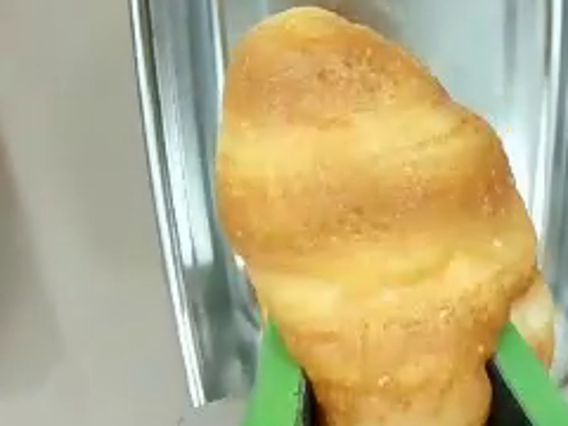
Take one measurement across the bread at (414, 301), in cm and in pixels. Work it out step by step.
Physical size ≈ 4.0 cm
Opposite edges: (285, 338), (536, 268)
Size in the image = √((536 − 285)² + (338 − 268)²) = 261 px
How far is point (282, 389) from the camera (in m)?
0.116
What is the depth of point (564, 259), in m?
0.275
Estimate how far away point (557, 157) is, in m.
0.268
